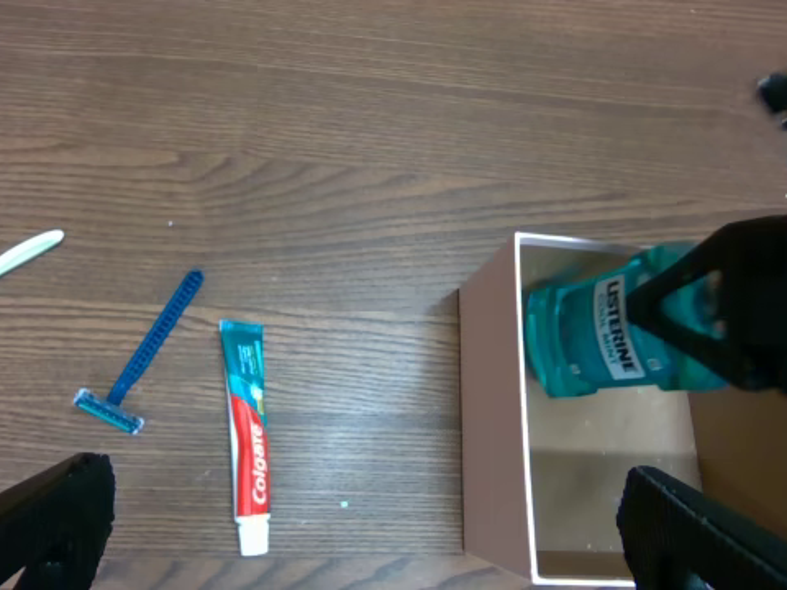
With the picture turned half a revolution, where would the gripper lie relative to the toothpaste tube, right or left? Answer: left
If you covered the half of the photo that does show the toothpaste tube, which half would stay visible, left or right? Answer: right
